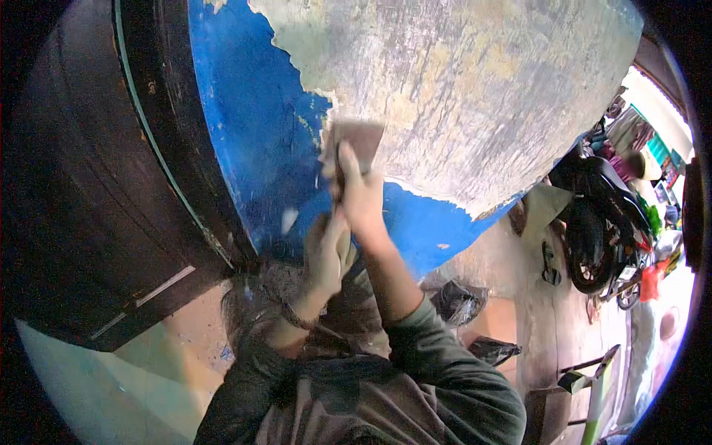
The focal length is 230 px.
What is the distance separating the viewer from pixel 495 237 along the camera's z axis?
103.3 cm

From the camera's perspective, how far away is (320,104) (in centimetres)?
28.3

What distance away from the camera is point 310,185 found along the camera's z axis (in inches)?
15.77

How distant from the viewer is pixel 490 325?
2.655ft

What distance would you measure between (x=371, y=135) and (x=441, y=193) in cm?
18.4

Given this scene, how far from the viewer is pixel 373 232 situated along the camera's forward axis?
0.286m

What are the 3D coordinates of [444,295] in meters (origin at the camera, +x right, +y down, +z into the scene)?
(0.344, 0.298, 0.756)

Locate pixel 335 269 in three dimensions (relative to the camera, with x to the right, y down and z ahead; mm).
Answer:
(-21, 72, 297)

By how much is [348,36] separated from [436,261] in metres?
0.604

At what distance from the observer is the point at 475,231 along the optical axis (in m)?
0.482

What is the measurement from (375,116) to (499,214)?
32.7cm

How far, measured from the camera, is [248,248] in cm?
55.7

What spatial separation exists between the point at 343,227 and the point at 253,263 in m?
0.364

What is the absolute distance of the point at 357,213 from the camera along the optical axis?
280mm

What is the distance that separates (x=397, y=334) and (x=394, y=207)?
0.239m

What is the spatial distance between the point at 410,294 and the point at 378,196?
15.3cm

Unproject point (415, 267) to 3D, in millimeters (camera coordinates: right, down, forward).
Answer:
(200, 164, 678)

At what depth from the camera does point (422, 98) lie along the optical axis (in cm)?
25.4
